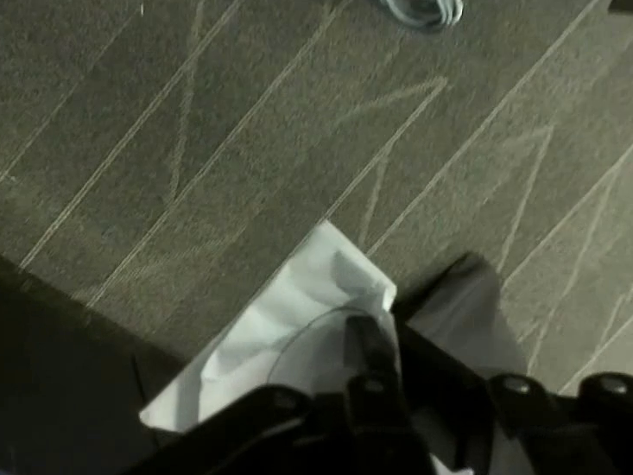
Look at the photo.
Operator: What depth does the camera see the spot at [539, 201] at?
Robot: 111.5 cm from the camera.
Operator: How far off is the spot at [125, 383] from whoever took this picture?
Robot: Estimated at 73.7 cm.
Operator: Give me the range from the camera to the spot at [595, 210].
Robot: That's 117.1 cm.
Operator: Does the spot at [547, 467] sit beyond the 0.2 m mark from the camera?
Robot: no
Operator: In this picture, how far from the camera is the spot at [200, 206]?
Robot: 88.7 cm.
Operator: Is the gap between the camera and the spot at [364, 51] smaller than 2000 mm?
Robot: yes
